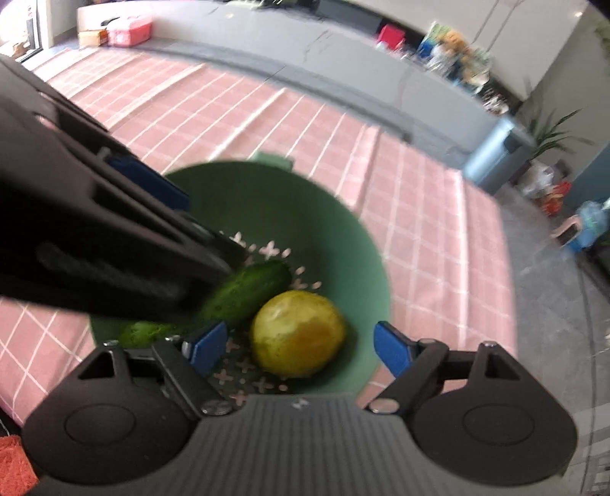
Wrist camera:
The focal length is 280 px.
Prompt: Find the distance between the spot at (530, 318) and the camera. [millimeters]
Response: Around 907 millimeters.

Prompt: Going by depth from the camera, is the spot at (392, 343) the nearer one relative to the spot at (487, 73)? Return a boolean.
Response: True

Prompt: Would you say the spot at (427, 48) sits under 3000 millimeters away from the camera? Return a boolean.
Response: True

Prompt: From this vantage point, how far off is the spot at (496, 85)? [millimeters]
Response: Somewhere near 1196 millimeters.

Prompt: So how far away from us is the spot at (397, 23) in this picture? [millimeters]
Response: That's 1184 millimeters.

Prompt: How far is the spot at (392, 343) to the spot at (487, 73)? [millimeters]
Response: It comes to 1818 millimeters.

